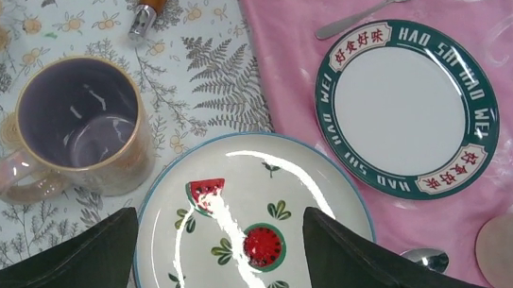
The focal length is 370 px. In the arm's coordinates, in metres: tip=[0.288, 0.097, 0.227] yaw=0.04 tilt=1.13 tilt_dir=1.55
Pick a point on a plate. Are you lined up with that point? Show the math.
Plate: at (220, 268)
Where the gripper would land if lowered vertically: (198, 242)
Gap right in the image ≈ 0.019 m
Gap up in the image ≈ -0.022 m
Image right, in the arm's axes = (cos(yaw), sin(yaw)) = (cos(0.04), sin(0.04)) = (0.999, 0.040)
Image up, in the arm's axes = (-sin(yaw), cos(yaw)) = (-0.040, 0.999)
Move = gap right × image right + gap up × image up = 0.019 × (0.999, 0.040) + (-0.022) × (-0.040, 0.999) = (0.020, -0.021) m
Target = tip + move = (0.288, 0.097) + (0.020, -0.021) = (0.308, 0.076) m
Distance to move = √(0.020² + (-0.021)²) = 0.029 m
Lined up (within 0.02 m)? 0.029 ≥ 0.02, so no
